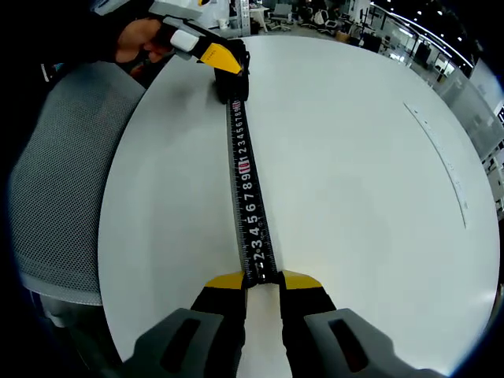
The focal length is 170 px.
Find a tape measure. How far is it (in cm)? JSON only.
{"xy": [253, 231], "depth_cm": 12.7}
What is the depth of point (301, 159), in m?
0.168
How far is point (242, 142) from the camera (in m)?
0.161
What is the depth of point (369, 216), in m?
0.140
